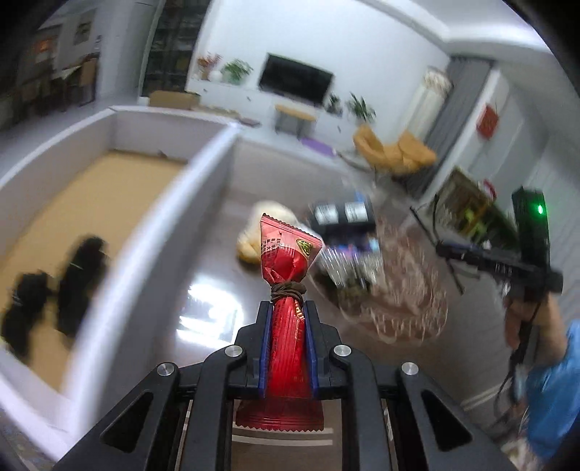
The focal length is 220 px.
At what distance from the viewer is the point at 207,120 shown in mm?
350

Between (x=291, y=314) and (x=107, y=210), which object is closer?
(x=291, y=314)

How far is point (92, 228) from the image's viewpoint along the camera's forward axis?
228 millimetres

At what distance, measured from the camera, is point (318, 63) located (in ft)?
6.818

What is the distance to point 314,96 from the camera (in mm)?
2385

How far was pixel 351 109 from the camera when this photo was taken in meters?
2.455

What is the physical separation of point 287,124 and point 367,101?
1.140m

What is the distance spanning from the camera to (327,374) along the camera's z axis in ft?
0.224

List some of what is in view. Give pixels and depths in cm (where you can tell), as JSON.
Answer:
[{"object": "black case", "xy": [343, 215], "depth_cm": 36.7}, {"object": "red snack packet", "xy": [286, 253], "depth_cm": 12.6}, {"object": "white box", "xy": [152, 225]}]

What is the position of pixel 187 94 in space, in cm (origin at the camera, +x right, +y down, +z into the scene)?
(-115.6, -186.9, 199.6)

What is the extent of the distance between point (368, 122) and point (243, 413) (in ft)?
10.736

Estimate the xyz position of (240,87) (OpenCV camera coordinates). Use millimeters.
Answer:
(-565, -2133, 2289)

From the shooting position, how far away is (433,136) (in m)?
2.095

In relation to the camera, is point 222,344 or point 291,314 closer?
point 291,314

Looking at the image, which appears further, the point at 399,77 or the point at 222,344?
the point at 399,77

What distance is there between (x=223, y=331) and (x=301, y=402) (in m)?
0.171

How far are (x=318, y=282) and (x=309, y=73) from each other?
297.5cm

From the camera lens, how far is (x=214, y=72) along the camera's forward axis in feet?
6.999
